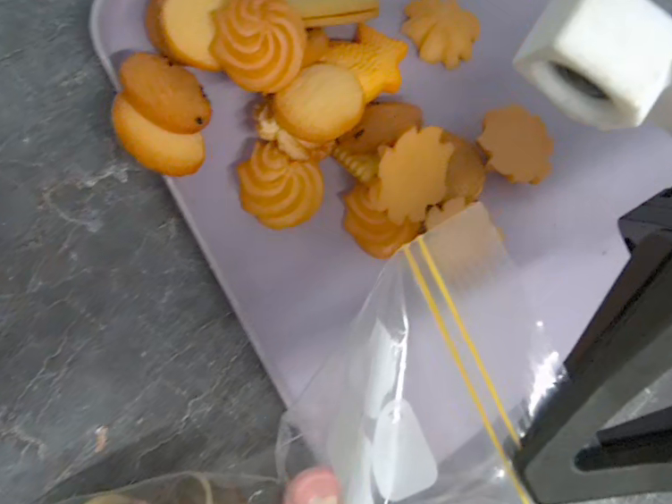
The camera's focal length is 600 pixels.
Input: please estimate depth for pixel x=386, y=70
No need to be exact. Spell it out.
Output: Three hundred four millimetres.
Input: Could you tell me how far apart pixel x=289, y=224 and pixel x=125, y=21 really are? No need to be exact. Spell it out.
Output: One hundred nineteen millimetres.
Input: How far does the camera sit from pixel x=373, y=40? No need to be exact. Spell it out.
Output: Three hundred fifteen millimetres.
Input: Kindly provide the distance between pixel x=223, y=186 and pixel x=138, y=440. No need to be exact. Spell it out.
Output: One hundred eleven millimetres.
Input: From the camera's viewpoint, is pixel x=289, y=224 closer in than pixel x=138, y=440? (Y/N)
Output: N.
Input: In this picture, how far from the camera is pixel x=125, y=21? No need to be exact. Spell it out.
Output: Two hundred ninety millimetres.
Input: Range to pixel x=223, y=186? No need to be exact. Spell it out.
Output: Two hundred eighty millimetres.
Input: What is the Euclidean distance between pixel x=182, y=232 and pixel x=373, y=40? No need to be exact. Spell it out.
Output: One hundred thirty-six millimetres.
